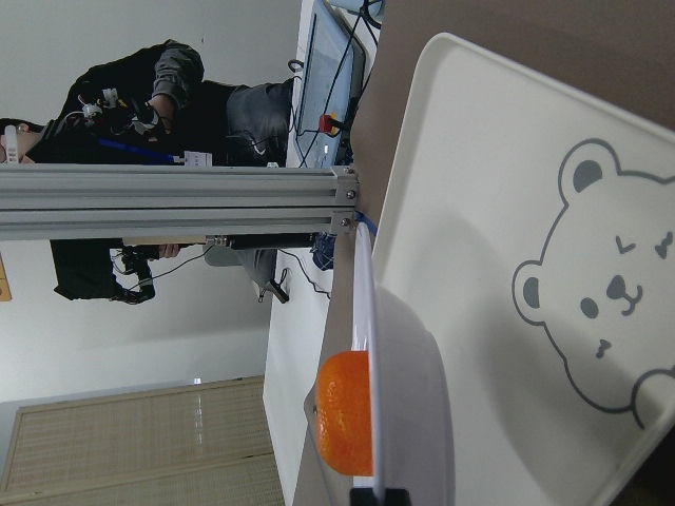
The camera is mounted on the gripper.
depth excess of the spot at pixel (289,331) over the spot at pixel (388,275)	0.85 m
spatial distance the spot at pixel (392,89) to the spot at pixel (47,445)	2.27 m
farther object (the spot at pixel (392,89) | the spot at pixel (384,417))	the spot at pixel (392,89)
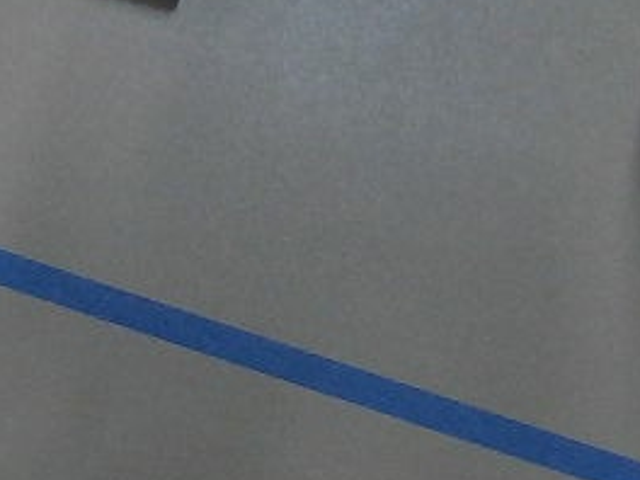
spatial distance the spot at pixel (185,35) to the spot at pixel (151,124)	0.03 m
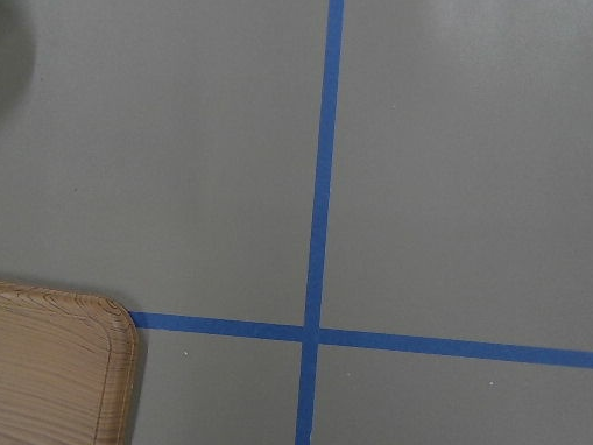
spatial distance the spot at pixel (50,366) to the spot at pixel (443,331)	0.24 m
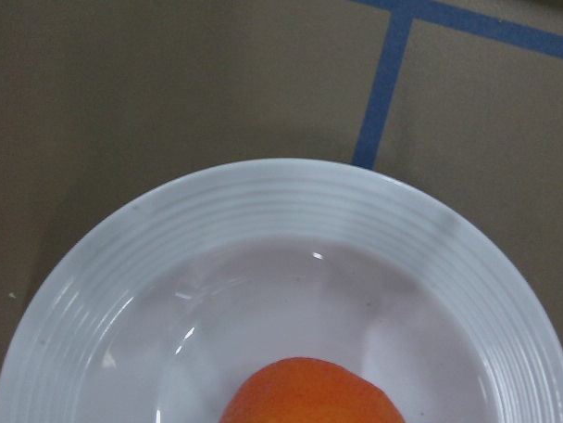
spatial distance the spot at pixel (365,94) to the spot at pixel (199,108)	0.07 m
